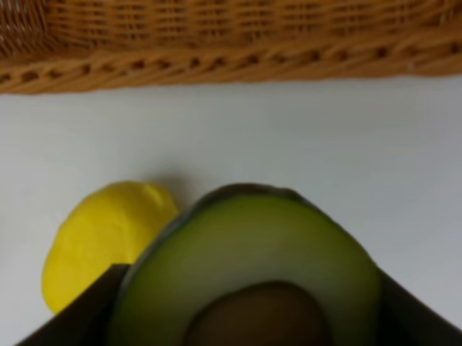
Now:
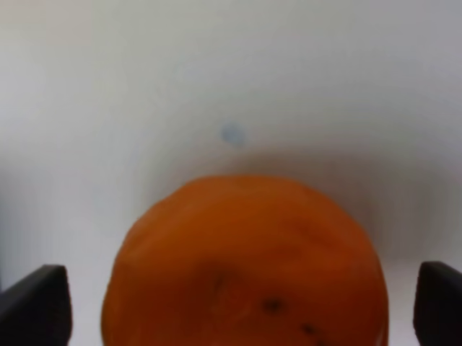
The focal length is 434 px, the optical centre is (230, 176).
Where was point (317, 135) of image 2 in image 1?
out of view
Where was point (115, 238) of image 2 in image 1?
out of view
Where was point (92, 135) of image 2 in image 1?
out of view
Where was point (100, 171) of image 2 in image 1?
out of view
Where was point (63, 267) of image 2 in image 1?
on the gripper
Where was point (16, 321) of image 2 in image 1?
on the gripper
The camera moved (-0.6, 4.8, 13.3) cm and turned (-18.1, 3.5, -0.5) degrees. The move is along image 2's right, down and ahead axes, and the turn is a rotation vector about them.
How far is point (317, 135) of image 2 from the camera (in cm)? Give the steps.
Same point in image 1: out of view, so can't triangulate
Depth: about 13.2 cm
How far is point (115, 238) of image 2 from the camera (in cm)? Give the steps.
Same point in image 1: out of view, so can't triangulate
Depth: about 15.3 cm
